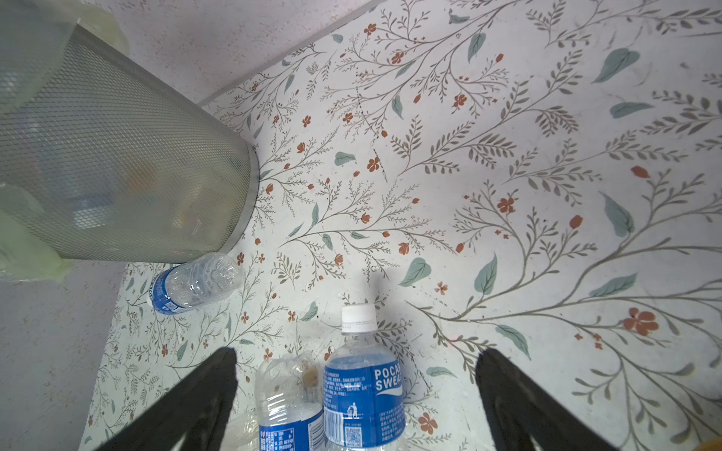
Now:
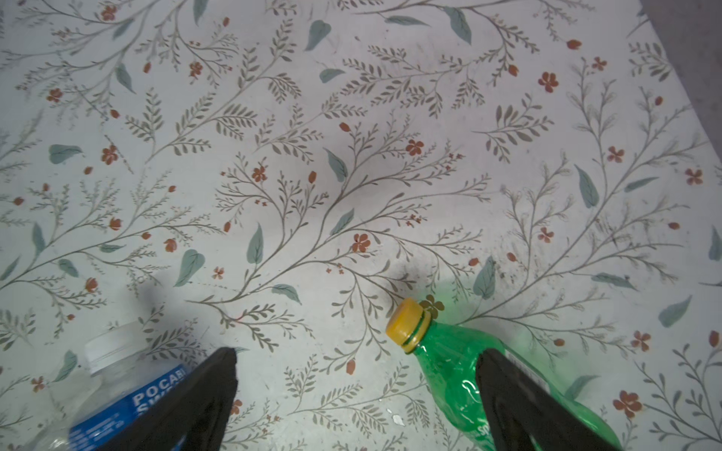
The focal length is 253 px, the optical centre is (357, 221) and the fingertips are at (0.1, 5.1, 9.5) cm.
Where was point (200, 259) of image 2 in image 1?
[427, 269]
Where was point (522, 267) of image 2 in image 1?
out of view
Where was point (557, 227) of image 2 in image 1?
out of view
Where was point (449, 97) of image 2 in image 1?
out of view
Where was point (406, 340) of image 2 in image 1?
out of view
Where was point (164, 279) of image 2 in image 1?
[391, 275]
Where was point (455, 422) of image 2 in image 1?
out of view
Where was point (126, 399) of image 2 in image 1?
[370, 369]
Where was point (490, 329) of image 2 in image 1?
out of view
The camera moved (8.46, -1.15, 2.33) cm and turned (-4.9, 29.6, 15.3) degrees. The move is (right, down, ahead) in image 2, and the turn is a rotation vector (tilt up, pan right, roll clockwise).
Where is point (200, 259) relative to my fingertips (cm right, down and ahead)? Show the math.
Same point in image 1: (427, 269)
Lens distortion: small
Corrected for the turn = (427, 269) rotated by (4.9, -29.6, -15.3) degrees = (302, 244)
Parallax in x = 302 - 200 = 102 px
Pixels from centre = 302 - 357 = -55 px
Depth = (focal length * move right - pixels from centre * move ahead) / parallax = (253 * 8.46 - (-55) * 2.33) / 102 = (2140.38 - (-128.15)) / 102 = 2268.53 / 102 = 22.2 cm
Right of the camera ~ -13.8 cm
Down from the camera ~ 3.2 cm
From the fingertips = (right, down, depth) - fingertips = (-13.8, 3.2, 22.2) - (0.1, 5.1, 9.5) = (-13.9, -1.9, 12.7) cm
Would closing now pinch that exact spot? no
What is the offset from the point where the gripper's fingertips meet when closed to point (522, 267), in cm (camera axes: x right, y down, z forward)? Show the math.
Same point in image 1: out of view, so can't triangulate
Depth ~ 21.0 cm
Right of the camera ~ 13.7 cm
Down from the camera ~ 3.6 cm
From the fingertips = (right, down, depth) - fingertips = (13.7, 3.6, 21.0) - (0.1, 5.1, 9.5) = (13.6, -1.5, 11.5) cm
Would closing now pinch that exact spot? no
